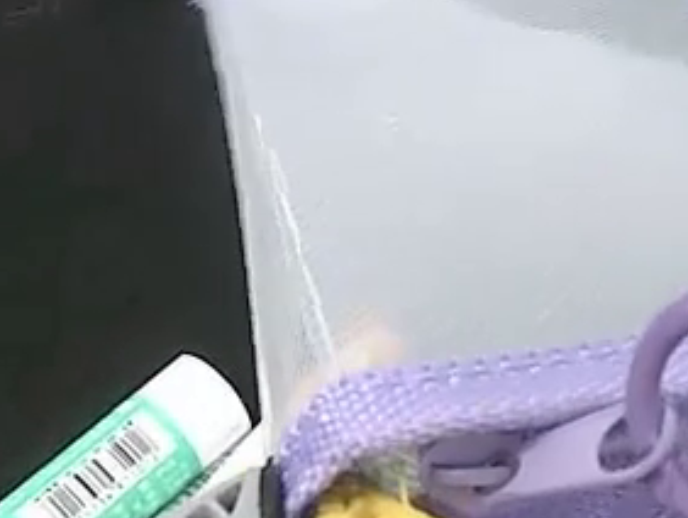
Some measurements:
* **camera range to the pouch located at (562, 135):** 0.25m
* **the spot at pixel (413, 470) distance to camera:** 0.13m
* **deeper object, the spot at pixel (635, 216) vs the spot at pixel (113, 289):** The spot at pixel (113, 289)
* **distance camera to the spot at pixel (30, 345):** 0.25m
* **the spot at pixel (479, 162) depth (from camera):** 0.24m
